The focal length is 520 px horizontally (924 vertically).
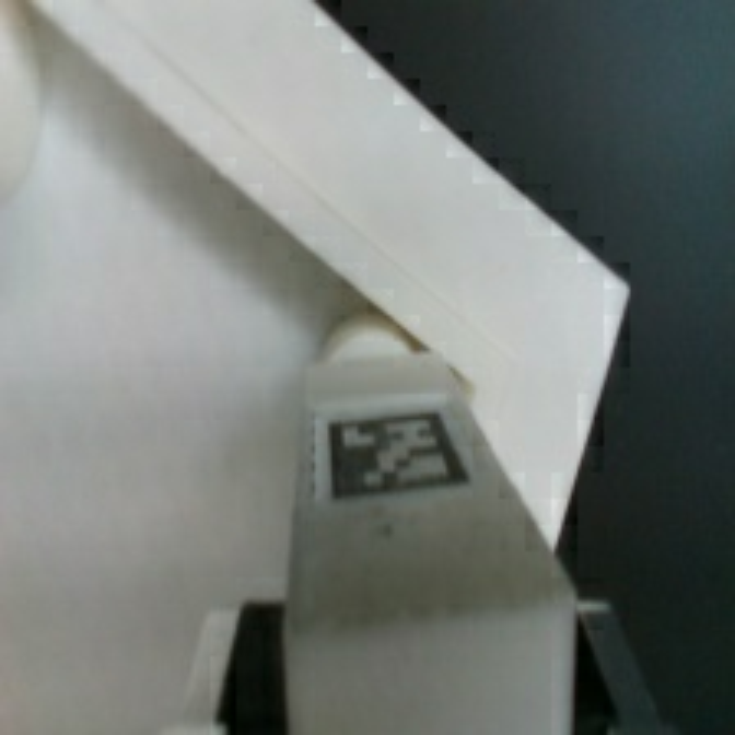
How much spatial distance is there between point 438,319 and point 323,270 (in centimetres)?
3.8

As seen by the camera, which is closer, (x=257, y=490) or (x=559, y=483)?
(x=559, y=483)

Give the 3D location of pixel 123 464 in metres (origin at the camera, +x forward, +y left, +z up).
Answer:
(0.146, 0.070, -0.016)

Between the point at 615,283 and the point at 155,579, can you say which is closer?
the point at 615,283

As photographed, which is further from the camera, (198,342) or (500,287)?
(198,342)

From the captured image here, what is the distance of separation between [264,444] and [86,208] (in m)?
0.059

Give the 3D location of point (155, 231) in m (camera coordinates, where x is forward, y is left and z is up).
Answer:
(0.140, 0.059, 0.020)

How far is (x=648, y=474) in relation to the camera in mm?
152

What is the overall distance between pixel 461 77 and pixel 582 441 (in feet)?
0.206

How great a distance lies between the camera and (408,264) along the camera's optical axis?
11.6 cm

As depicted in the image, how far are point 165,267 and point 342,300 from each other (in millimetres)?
48

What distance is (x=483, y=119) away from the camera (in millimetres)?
142

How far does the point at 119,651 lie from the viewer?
15.1 cm

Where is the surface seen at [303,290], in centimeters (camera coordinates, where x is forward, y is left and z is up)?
(14.2, 1.9, 1.1)

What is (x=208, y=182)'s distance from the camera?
5.48 inches

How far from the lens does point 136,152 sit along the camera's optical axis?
5.44 inches

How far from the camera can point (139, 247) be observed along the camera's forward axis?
0.461 ft

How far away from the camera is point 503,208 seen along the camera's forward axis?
0.379ft

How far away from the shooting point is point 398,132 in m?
0.113

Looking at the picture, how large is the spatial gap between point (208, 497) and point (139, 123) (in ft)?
0.196
